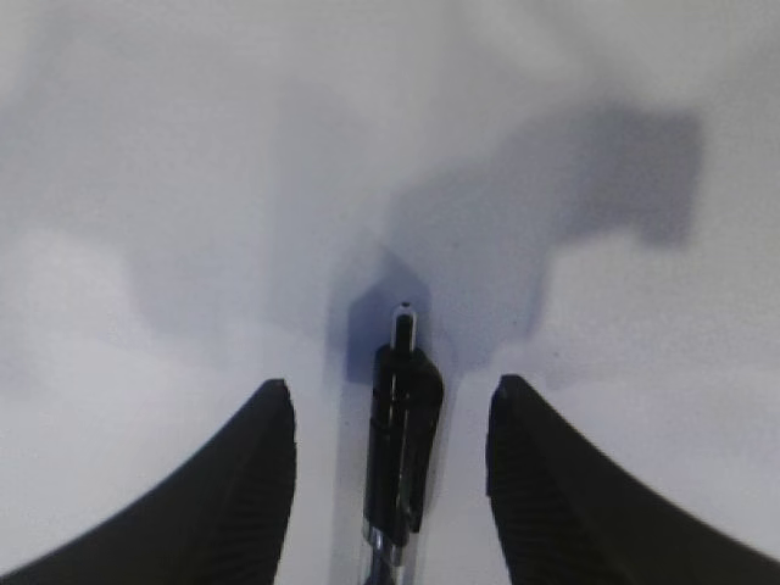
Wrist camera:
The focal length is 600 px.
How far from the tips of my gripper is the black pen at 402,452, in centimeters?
1.9 centimeters
